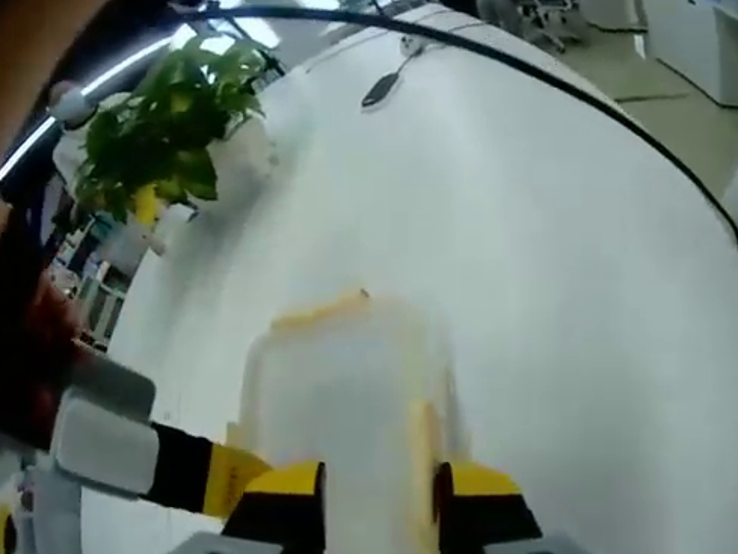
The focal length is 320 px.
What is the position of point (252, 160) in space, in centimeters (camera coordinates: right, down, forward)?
(-17.6, -18.0, 44.1)

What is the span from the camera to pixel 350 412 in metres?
0.203

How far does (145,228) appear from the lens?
60.0 centimetres

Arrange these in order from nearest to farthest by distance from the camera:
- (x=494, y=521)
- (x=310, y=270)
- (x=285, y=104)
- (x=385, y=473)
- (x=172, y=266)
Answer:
(x=494, y=521)
(x=385, y=473)
(x=310, y=270)
(x=172, y=266)
(x=285, y=104)

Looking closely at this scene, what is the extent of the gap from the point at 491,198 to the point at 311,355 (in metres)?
0.194

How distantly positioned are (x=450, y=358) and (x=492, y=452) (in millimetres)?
65

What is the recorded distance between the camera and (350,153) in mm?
406

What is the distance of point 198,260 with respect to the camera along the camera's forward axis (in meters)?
0.508

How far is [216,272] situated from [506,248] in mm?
391

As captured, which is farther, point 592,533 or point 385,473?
point 385,473

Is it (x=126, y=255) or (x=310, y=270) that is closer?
(x=310, y=270)

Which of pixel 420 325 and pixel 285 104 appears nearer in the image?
pixel 420 325

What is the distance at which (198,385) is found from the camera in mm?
316

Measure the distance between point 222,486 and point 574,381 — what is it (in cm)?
17.3

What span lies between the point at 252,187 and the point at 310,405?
1.267 feet

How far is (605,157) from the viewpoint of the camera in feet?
0.668

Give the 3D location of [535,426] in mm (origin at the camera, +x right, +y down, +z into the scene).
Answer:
(89, 78, 140)

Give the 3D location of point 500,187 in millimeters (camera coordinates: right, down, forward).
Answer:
(108, -77, 244)

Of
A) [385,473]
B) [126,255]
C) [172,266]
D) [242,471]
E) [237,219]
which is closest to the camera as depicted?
[242,471]

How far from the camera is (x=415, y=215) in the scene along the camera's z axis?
0.904ft

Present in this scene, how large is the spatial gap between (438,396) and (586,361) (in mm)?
92

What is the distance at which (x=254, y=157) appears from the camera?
44.0cm

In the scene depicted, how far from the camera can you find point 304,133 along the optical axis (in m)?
0.564
